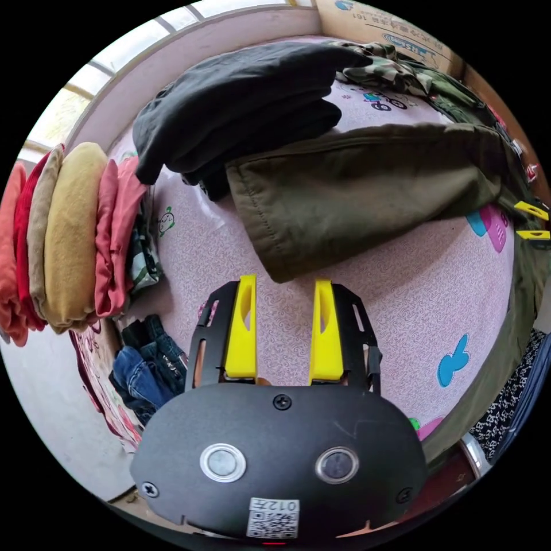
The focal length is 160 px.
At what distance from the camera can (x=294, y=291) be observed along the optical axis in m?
0.230

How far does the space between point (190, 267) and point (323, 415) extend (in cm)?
30.8

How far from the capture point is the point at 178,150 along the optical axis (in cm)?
13.2

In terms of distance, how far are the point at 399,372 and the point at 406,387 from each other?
4.3cm

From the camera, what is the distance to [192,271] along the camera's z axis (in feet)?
0.913

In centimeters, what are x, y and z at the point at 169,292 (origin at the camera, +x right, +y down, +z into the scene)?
(-22.8, 2.4, 29.3)

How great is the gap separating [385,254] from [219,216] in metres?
0.277

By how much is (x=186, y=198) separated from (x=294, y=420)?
397 mm

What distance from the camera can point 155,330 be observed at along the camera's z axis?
27.4cm

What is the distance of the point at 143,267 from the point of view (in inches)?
9.26

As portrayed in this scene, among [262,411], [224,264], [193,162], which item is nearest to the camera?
[262,411]

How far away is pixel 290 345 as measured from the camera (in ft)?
0.753

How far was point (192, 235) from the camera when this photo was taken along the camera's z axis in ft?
0.925

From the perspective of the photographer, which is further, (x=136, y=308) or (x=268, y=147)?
(x=136, y=308)

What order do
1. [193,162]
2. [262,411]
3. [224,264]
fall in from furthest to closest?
1. [224,264]
2. [193,162]
3. [262,411]

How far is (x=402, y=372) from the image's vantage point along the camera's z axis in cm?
18.9

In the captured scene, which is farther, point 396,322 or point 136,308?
point 136,308

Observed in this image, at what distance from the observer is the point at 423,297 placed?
18.6 cm

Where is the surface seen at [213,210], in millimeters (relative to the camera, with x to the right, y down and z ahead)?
(-121, -131, 271)

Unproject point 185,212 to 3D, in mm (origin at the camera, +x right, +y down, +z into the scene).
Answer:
(-199, -145, 292)

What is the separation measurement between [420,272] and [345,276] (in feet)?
0.405

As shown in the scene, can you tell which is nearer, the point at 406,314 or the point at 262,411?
the point at 262,411

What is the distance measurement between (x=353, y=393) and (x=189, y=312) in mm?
303
